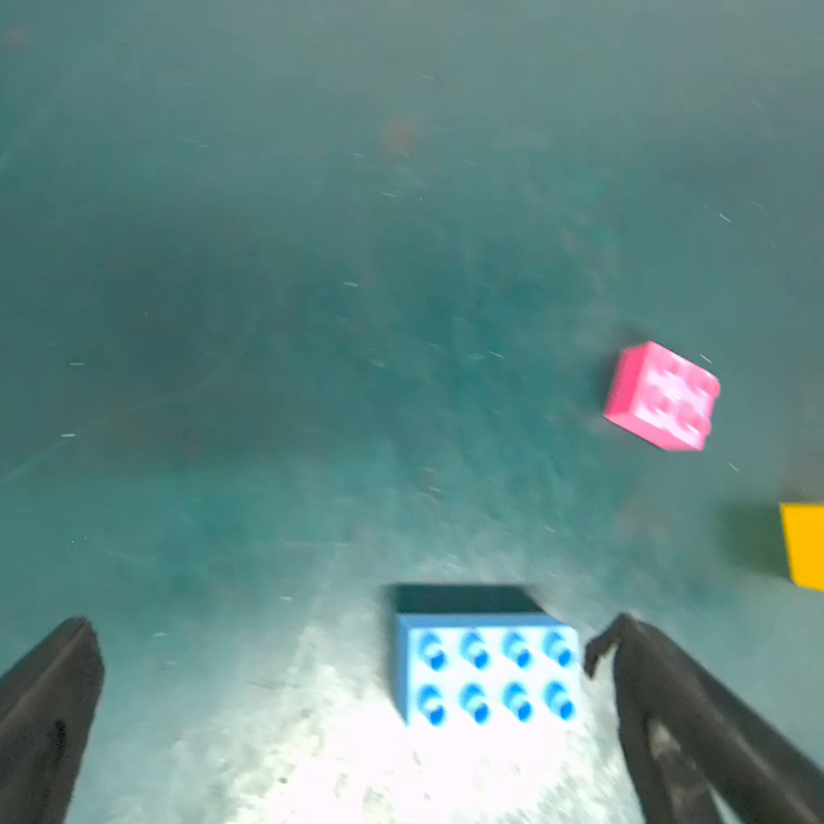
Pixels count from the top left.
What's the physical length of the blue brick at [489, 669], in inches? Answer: 2.6 in
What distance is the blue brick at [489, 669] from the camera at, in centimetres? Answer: 18.8 cm
